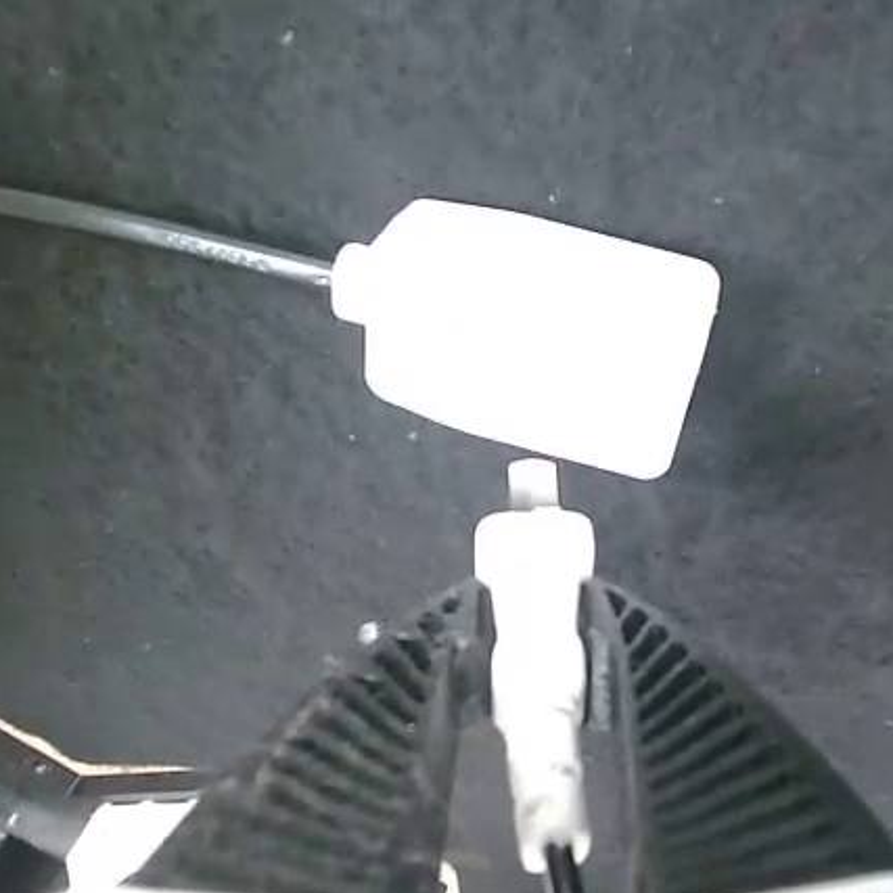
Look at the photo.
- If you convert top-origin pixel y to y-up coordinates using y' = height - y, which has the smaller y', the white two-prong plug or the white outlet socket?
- the white two-prong plug
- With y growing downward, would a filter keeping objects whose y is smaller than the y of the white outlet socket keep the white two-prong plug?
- no
